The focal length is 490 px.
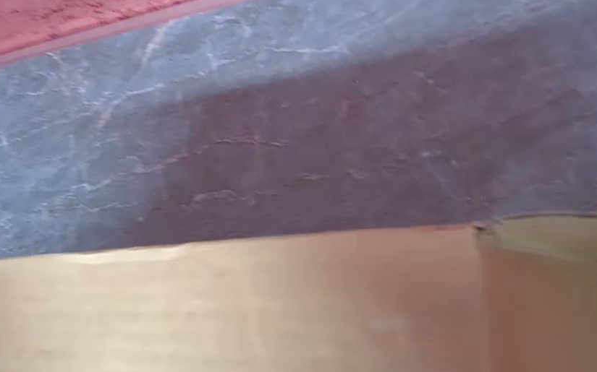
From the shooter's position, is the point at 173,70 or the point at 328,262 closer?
the point at 328,262

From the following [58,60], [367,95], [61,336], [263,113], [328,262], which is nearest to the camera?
[328,262]

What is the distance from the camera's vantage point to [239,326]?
149 millimetres

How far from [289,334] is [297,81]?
0.821 ft

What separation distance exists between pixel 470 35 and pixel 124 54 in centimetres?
30.6

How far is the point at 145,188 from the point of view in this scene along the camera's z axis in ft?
1.283

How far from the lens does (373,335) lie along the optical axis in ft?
0.438

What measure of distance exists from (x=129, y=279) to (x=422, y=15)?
26.3cm

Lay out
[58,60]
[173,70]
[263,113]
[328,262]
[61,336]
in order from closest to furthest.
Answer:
1. [328,262]
2. [61,336]
3. [263,113]
4. [173,70]
5. [58,60]

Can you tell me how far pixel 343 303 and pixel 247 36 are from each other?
30.1 cm

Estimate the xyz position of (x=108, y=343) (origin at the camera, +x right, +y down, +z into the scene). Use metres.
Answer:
(-0.067, 0.051, 0.166)

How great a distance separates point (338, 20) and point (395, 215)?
149mm

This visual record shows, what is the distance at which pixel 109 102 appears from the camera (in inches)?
17.28

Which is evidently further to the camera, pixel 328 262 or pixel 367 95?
pixel 367 95

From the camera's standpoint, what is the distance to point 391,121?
32.5 centimetres

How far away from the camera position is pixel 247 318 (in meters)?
0.149

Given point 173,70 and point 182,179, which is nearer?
point 182,179

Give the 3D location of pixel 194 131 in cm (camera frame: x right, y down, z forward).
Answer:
(-8.6, -4.2, 38.9)

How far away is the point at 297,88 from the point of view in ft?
1.190

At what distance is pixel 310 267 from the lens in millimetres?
147

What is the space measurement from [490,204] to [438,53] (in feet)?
0.332

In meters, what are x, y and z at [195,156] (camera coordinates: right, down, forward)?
(-0.083, -0.022, 0.381)

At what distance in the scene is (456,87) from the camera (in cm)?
31.5
